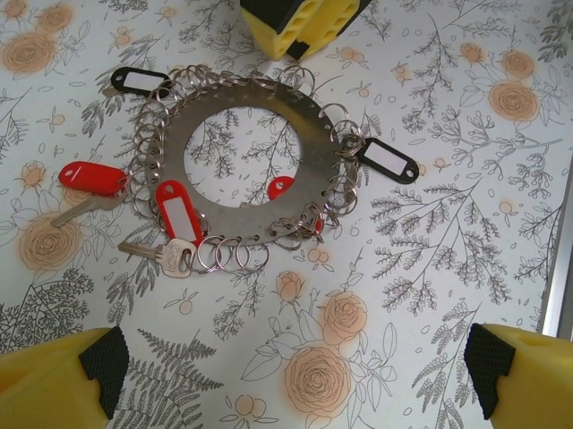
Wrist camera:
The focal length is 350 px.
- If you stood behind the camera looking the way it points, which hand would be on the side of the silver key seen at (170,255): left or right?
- Left
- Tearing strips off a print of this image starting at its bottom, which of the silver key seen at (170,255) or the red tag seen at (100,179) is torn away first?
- The silver key
